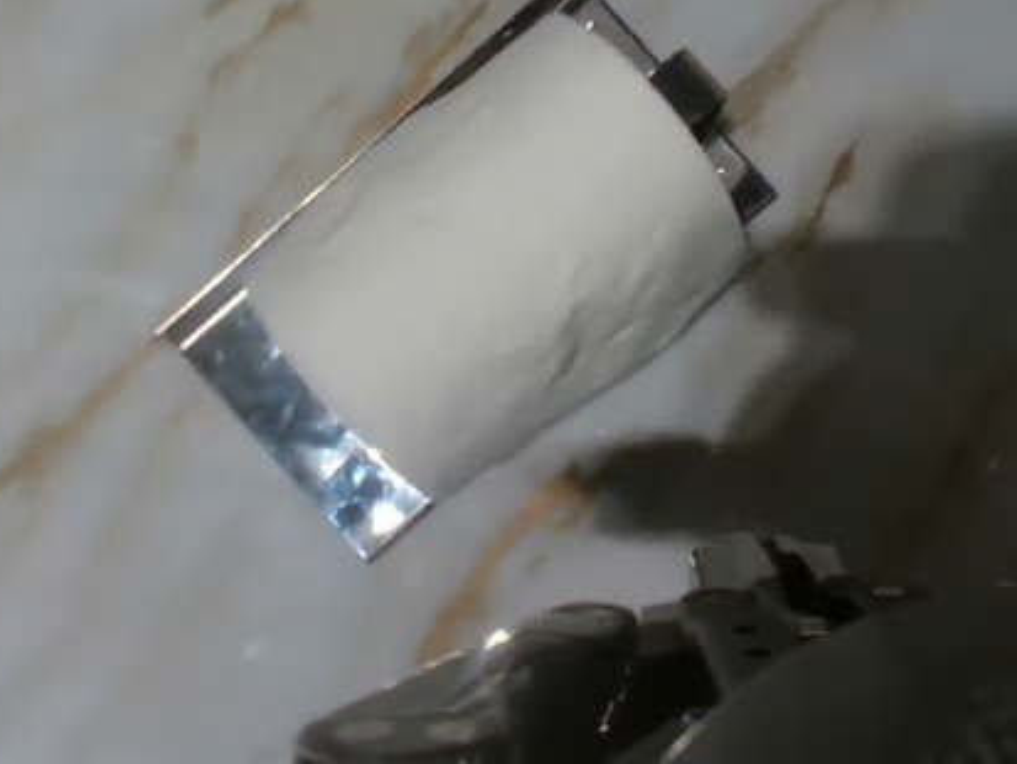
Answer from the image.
### Edge to edge, how wide is the roll? A rough figure will do.
Close to 11 centimeters.

### What is the distance between the camera and the roll? A rough figure will do.
I'd say 26 centimeters.

